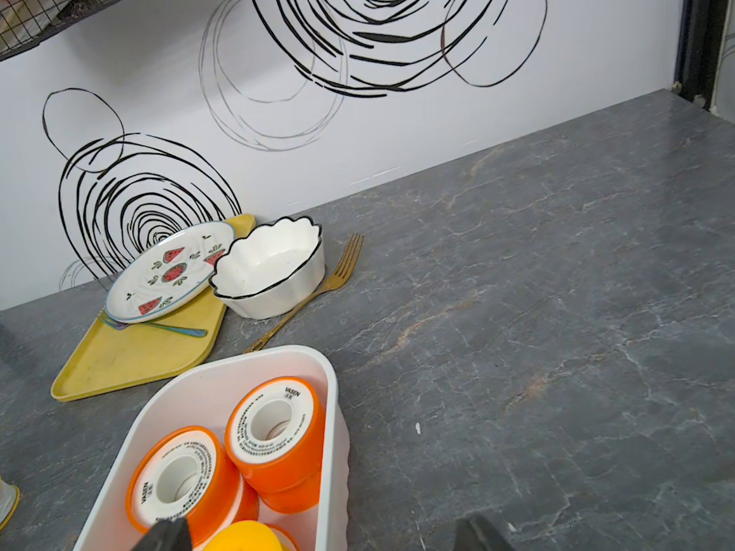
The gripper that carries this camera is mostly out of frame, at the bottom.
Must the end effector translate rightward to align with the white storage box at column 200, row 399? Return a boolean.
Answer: False
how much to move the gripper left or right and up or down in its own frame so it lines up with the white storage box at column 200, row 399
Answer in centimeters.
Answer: left by 10.0 / down by 13.6
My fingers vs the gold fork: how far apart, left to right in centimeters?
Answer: right by 1.7
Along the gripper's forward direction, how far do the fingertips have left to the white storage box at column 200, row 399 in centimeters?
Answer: 21.1
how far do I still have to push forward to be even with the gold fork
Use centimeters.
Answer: 36.7
